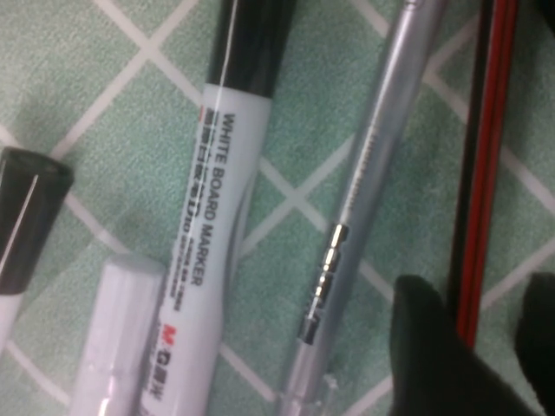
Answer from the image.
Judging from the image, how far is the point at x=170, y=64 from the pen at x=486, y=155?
Best guess: 2.7 in.
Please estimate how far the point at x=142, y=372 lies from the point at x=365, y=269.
2.2 in or so.
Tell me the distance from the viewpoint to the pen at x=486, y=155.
Looks like 4.3 in.
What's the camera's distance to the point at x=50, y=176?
It's 4.5 in away.
